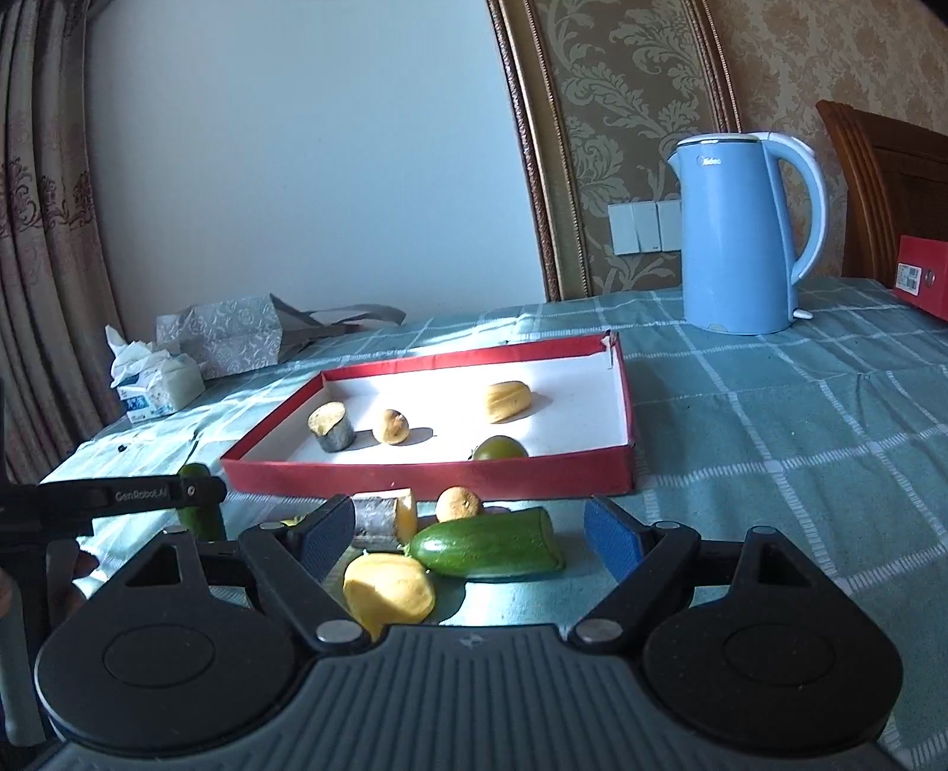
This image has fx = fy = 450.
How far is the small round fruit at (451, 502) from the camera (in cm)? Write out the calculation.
Physical span ≈ 2.5 cm
Edges: (436, 505), (479, 499)
Apparent span = √((479 − 436)² + (505 − 499)²) = 43 px
Distance from the camera = focal length × physical span ÷ apparent span = 450 × 2.5 ÷ 43 = 26.2 cm
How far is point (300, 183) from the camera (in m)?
0.836
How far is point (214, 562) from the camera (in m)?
0.079
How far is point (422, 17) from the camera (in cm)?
63.2
